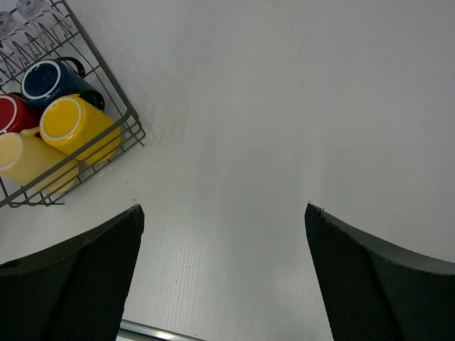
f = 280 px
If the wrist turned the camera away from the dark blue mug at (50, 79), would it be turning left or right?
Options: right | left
right
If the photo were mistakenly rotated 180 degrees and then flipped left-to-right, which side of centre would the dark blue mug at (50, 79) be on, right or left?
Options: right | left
left
